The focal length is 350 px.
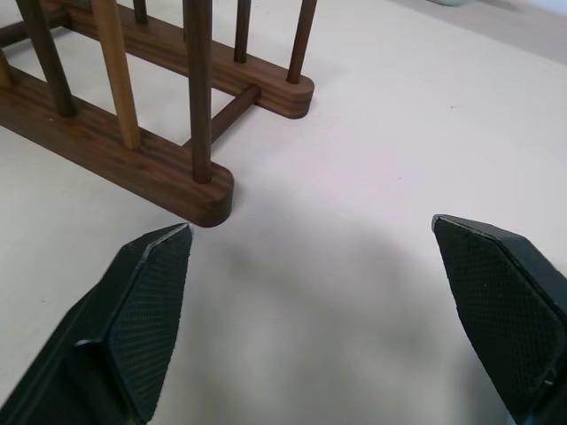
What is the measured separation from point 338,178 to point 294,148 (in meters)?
0.032

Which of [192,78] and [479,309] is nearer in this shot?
[479,309]

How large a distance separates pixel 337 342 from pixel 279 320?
22 mm

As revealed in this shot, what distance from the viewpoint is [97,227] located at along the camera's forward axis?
14.7 cm

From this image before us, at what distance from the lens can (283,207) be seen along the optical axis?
0.543 ft

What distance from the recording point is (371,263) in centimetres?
14.9

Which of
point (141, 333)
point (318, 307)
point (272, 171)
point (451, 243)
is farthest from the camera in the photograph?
point (272, 171)

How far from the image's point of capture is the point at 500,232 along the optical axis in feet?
0.262

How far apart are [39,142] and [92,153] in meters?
0.036

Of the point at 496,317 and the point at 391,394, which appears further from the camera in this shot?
the point at 391,394

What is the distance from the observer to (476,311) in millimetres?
81

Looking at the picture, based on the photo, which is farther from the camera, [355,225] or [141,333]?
[355,225]

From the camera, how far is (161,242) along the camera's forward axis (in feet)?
0.265

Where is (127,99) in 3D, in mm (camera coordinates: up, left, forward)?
(44, 60, 137)

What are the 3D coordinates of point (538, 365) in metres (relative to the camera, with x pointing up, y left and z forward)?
(-0.028, -0.047, 0.062)

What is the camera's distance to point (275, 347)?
0.401 ft

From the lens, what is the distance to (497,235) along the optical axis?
7.8 centimetres

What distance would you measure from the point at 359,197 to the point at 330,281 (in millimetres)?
53

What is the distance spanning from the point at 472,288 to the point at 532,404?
2.6 centimetres

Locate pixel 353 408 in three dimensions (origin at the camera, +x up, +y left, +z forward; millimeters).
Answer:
(-65, -24, 114)

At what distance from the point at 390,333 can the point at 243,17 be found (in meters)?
0.180

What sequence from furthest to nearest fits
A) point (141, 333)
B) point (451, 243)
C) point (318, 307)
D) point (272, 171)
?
point (272, 171) > point (318, 307) > point (451, 243) > point (141, 333)

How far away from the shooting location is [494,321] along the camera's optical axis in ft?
0.244
